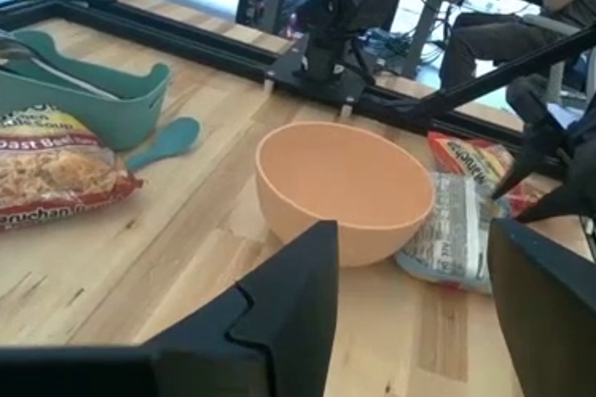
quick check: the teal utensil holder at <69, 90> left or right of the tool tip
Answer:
left
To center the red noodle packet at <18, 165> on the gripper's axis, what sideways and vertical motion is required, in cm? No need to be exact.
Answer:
26cm left and 7cm down
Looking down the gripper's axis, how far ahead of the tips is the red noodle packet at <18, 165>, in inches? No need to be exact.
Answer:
9in
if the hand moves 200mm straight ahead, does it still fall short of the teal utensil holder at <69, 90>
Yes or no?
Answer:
yes
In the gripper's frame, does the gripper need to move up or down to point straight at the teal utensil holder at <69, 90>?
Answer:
down
